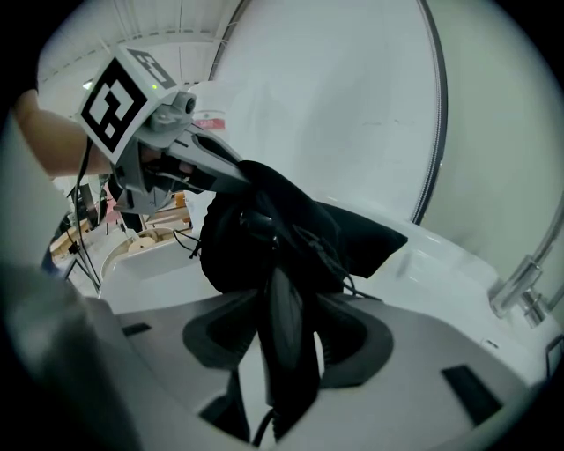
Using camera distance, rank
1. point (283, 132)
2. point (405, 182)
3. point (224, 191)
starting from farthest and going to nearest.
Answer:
1. point (283, 132)
2. point (405, 182)
3. point (224, 191)

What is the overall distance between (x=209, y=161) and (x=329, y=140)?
13.39 inches

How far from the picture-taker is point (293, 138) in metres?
0.440

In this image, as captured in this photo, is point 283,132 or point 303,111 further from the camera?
point 283,132

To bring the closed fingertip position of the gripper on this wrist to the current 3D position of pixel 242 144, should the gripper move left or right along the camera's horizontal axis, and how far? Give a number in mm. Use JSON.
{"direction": "left", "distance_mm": 260}

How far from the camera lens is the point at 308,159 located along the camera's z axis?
0.406 metres

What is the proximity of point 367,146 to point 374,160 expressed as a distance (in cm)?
3.7

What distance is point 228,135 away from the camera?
635 millimetres

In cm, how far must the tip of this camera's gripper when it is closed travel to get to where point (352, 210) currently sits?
28.8

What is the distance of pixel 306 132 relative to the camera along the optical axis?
1.253ft

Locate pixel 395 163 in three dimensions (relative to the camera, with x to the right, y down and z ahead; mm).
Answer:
(223, -121, 209)

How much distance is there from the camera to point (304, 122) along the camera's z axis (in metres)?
0.374

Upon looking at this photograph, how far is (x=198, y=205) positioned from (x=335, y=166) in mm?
675

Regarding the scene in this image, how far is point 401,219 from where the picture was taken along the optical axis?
225 millimetres

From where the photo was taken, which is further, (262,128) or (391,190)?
(262,128)

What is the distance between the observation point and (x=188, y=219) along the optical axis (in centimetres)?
125.5

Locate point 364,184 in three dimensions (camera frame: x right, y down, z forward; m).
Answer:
(0.187, -0.092, 0.278)

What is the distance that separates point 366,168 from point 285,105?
1.367 feet

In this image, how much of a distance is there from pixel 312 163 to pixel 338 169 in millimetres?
103

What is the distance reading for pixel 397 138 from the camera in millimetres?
189

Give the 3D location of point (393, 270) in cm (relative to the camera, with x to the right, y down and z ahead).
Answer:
(18.3, 8.0, 18.0)

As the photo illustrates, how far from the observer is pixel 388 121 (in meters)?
0.189

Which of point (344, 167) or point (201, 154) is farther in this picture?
point (344, 167)

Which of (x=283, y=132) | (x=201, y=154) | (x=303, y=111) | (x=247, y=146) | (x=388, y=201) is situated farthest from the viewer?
(x=247, y=146)

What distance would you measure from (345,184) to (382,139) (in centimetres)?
14.1

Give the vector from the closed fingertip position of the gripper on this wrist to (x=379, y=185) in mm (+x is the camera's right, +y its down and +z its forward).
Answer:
(215, -137, 143)
